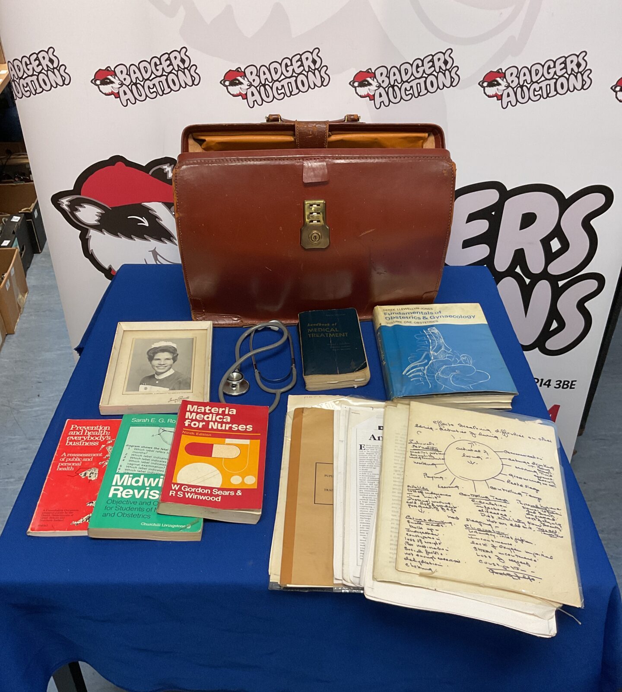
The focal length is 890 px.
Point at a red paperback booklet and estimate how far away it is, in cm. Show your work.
Location: (217, 463)
Endpoints: (202, 515), (232, 405)
Size in the image = √((232 − 202)² + (515 − 405)²) = 114 px
Actual size ≈ 15.1 cm
Distance = focal length × actual size / size in the image = 890 × 15.1 / 114 = 117.9 cm
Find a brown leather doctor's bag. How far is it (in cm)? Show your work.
Location: (312, 217)
Endpoints: (177, 230), (452, 203)
Size in the image = √((452 − 177)² + (230 − 203)²) = 276 px
Actual size ≈ 42.6 cm
Distance = focal length × actual size / size in the image = 890 × 42.6 / 276 = 137.4 cm
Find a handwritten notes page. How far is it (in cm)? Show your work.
Location: (428, 580)
Endpoints: (384, 411), (540, 634)
Size in the image = √((540 − 384)² + (634 − 411)²) = 272 px
Actual size ≈ 32.7 cm
Distance = focal length × actual size / size in the image = 890 × 32.7 / 272 = 107.0 cm
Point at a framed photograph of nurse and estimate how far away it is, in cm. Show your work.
Location: (157, 366)
Endpoints: (99, 401), (210, 338)
Size in the image = √((210 − 99)² + (401 − 338)²) = 128 px
Actual size ≈ 19.0 cm
Distance = focal length × actual size / size in the image = 890 × 19.0 / 128 = 132.1 cm
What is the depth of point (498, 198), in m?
1.712
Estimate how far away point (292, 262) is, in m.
1.385
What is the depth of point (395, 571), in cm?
106.5
